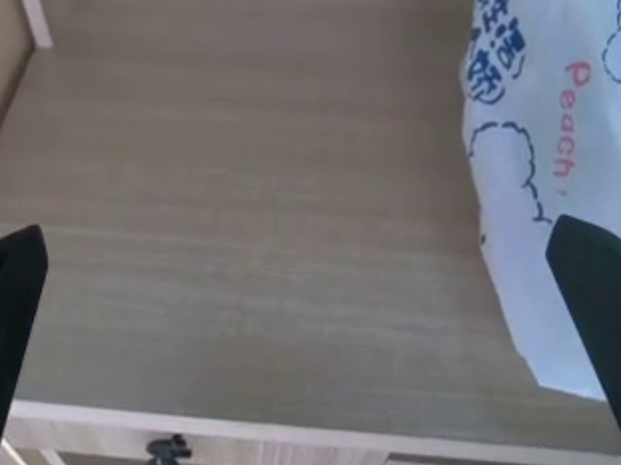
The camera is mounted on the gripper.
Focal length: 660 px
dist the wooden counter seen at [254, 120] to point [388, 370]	0.228 meters.
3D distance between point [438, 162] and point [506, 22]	0.120 meters.
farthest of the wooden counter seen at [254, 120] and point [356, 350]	The wooden counter seen at [254, 120].
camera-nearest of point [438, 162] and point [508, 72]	Point [508, 72].
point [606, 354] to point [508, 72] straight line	0.337 meters.
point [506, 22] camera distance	0.429 meters.
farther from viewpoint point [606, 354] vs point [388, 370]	Point [388, 370].
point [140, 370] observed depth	0.386 meters.
